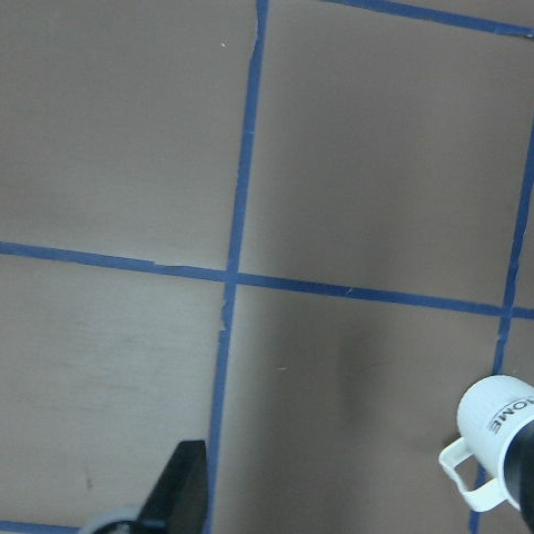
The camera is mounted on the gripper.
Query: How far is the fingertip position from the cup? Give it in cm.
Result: 26.6 centimeters
